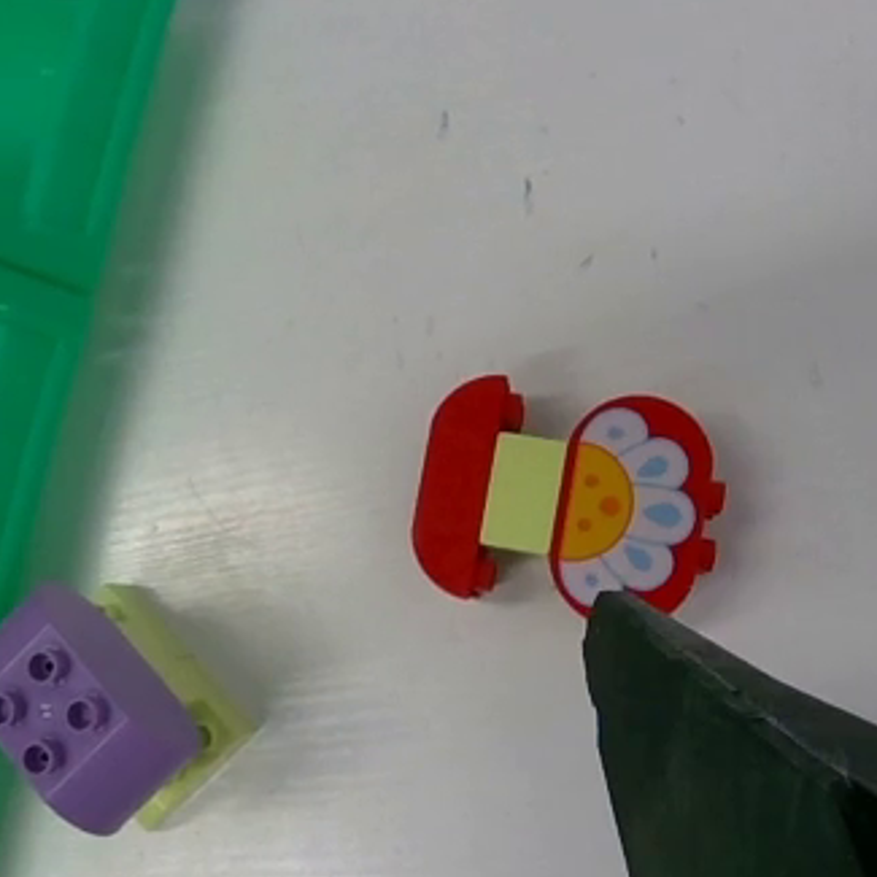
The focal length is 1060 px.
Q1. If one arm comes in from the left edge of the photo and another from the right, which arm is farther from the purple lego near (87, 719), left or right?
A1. right

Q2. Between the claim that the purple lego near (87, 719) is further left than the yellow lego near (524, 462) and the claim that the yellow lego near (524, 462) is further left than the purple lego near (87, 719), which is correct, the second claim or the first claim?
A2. the first claim

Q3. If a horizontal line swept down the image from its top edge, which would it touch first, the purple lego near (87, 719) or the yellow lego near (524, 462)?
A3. the yellow lego

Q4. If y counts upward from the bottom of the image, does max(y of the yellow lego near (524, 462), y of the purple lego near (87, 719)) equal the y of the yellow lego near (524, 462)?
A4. yes

